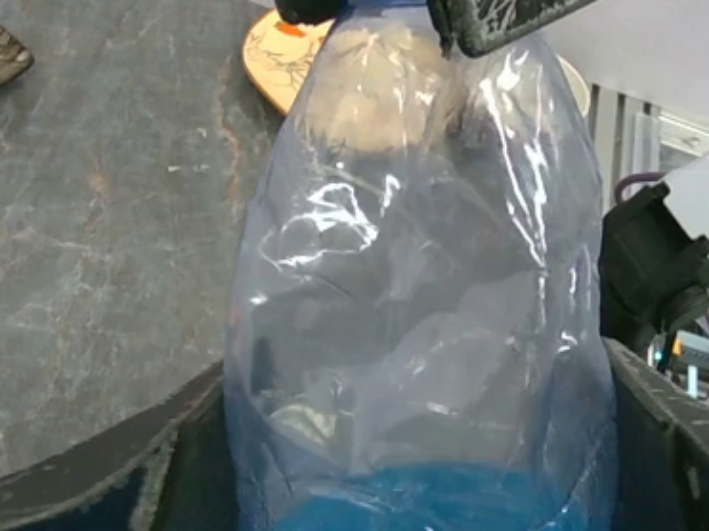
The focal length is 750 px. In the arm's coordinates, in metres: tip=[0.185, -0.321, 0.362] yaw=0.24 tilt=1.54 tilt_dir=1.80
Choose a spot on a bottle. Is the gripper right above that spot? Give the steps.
Bottle: pixel (421, 394)
Spot straight below the gripper: (431, 356)
Offset right in the picture ≈ -0.011 m
Offset up in the picture ≈ -0.030 m
Picture right, in the arm's axes = (cos(yaw), sin(yaw)) = (cos(0.24), sin(0.24)) = (0.971, 0.238)
Picture up, in the arm's axes = (-sin(yaw), cos(yaw)) = (-0.238, 0.971)
Move = offset right × picture right + offset up × picture up = -0.011 × (0.971, 0.238) + (-0.030) × (-0.238, 0.971) = (-0.004, -0.032) m
Target = tip + move = (0.185, -0.321) + (-0.004, -0.032) = (0.181, -0.353) m
Distance to move = √((-0.004)² + (-0.032)²) = 0.032 m
Lined up (within 0.02 m)? 0.032 ≥ 0.02, so no
